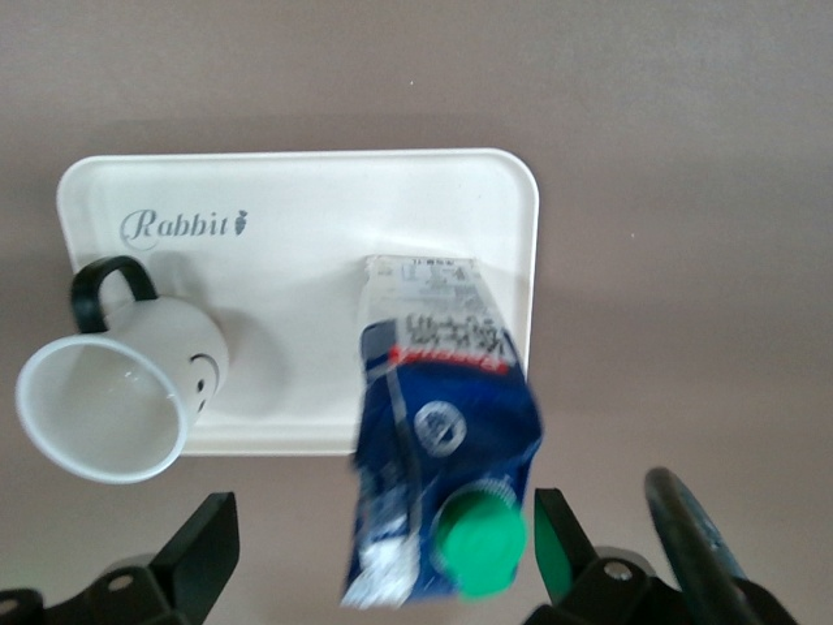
<question>Please find the distance between the cup and the gripper's fingertips. A rough figure will do.</question>
<answer>Estimated at 25 cm.</answer>
<question>Please find the distance between the green cap and the gripper's fingertips. A rough figure will do.</question>
<answer>Estimated at 3 cm.</answer>
<question>Please find the distance between the tray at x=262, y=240 and the gripper's fingertips. A rough figure will do.</question>
<answer>Estimated at 22 cm.</answer>
